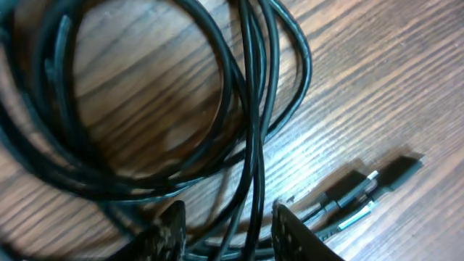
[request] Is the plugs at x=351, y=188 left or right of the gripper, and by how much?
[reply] right: 72 millimeters
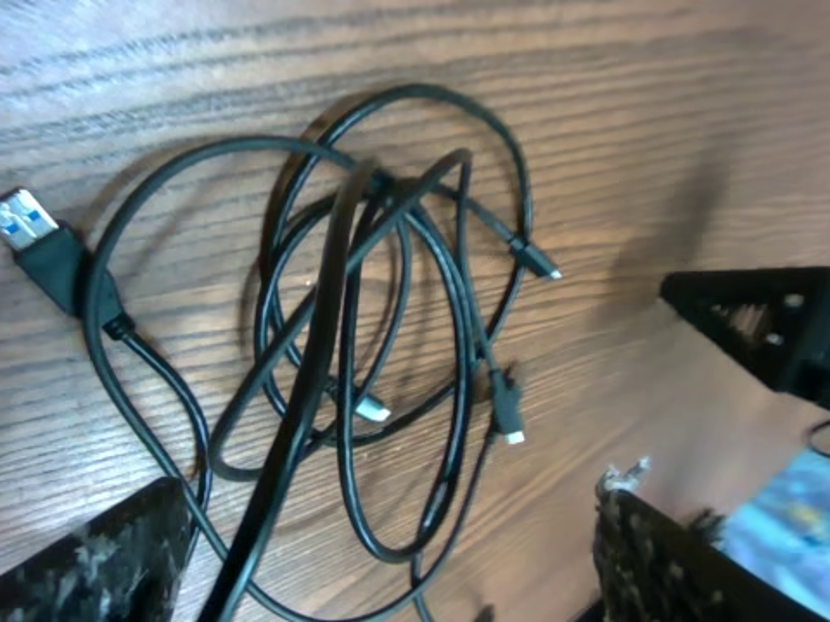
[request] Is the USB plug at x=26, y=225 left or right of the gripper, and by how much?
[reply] left: 98 millimeters
